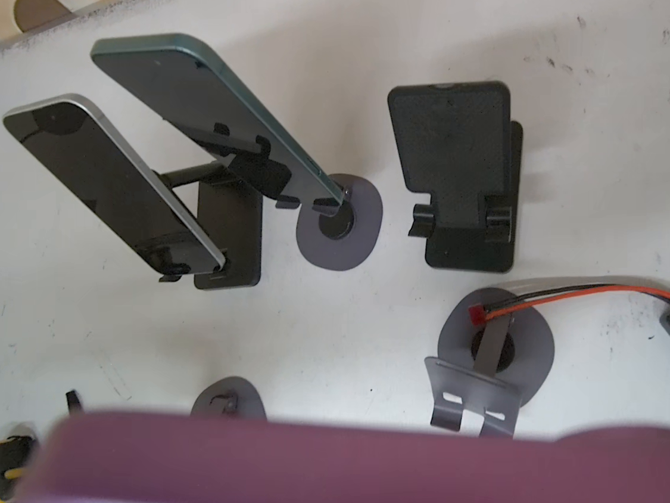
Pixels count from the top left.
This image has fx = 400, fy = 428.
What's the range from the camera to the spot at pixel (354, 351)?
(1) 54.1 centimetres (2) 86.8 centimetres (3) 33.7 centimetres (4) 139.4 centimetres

3

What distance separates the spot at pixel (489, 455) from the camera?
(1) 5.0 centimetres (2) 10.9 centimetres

1

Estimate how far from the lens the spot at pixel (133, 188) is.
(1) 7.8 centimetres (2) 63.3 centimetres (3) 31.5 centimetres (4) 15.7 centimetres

3

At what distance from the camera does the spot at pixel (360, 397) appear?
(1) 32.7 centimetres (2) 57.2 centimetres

1

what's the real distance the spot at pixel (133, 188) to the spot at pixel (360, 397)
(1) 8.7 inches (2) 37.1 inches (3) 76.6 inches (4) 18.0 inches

1

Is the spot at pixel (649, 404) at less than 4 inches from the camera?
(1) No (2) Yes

1

